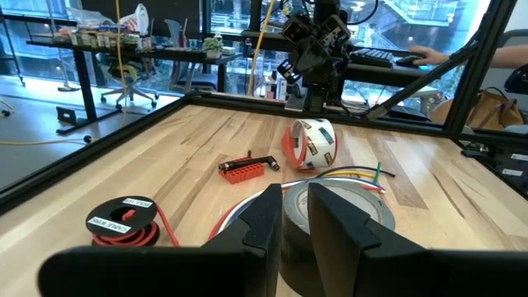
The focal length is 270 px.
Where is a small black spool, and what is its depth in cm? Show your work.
Location: (107, 225)
Edge pixels: (86, 221), (153, 221)
Apparent size = 153 − 86 = 67 px
Real size ≈ 6.5 cm
Depth = focal length × real size / apparent size = 270 × 6.5 / 67 = 26.2 cm
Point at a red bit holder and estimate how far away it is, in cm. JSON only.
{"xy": [246, 172], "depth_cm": 42.8}
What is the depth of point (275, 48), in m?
1.090
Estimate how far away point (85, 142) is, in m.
2.335
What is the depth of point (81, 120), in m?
2.792
